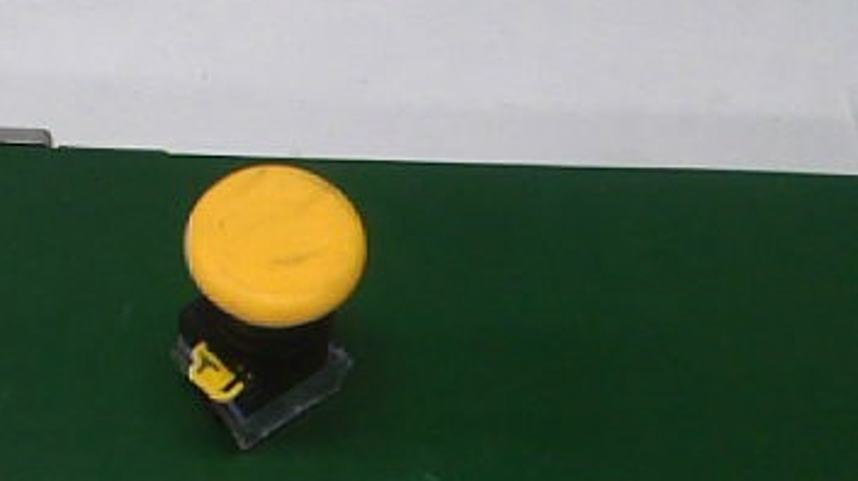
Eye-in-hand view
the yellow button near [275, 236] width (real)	39 mm
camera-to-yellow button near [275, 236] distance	256 mm
